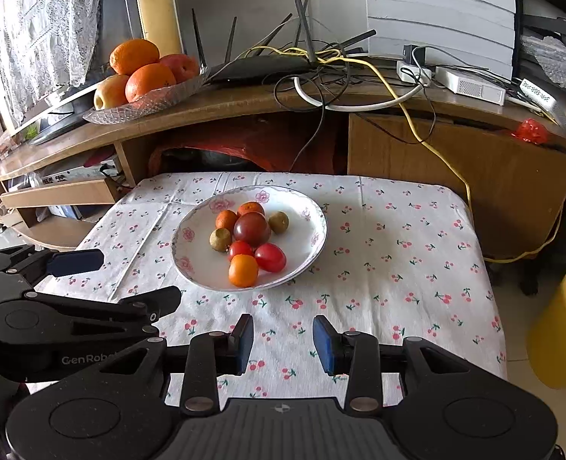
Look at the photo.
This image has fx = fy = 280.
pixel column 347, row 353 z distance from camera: 91mm.
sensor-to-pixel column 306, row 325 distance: 257mm.
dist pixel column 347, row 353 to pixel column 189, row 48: 685mm.
